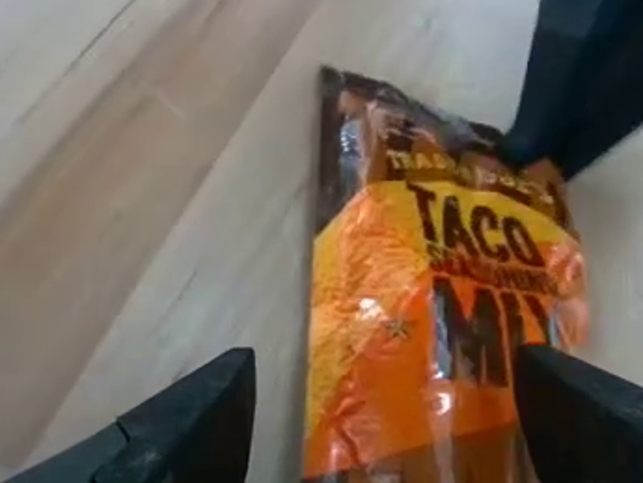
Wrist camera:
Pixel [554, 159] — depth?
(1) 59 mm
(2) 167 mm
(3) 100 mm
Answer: (2) 167 mm
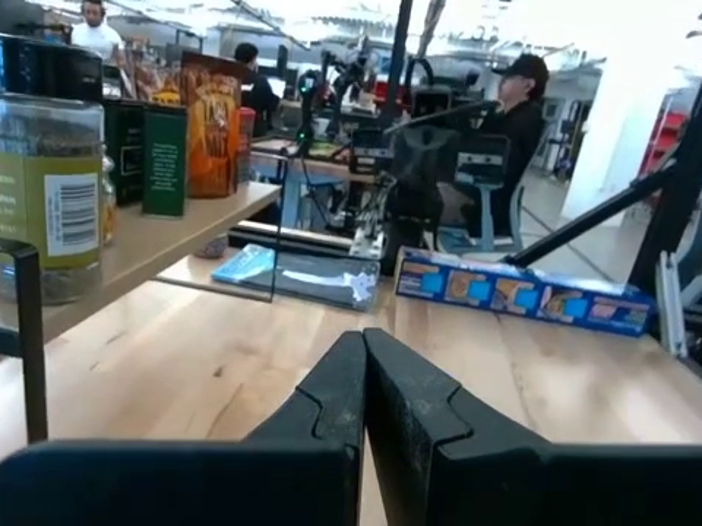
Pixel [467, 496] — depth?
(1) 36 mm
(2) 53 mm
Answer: (2) 53 mm
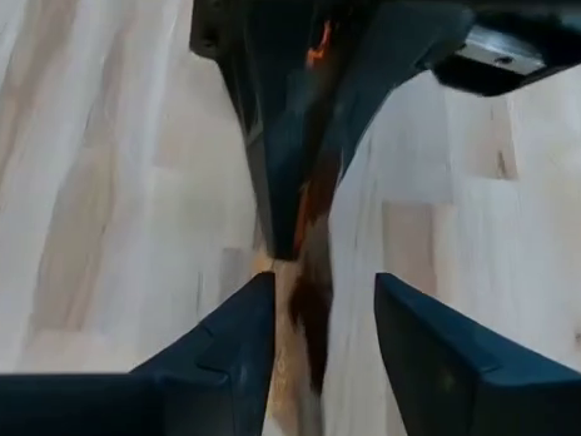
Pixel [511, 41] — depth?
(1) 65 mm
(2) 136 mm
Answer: (2) 136 mm
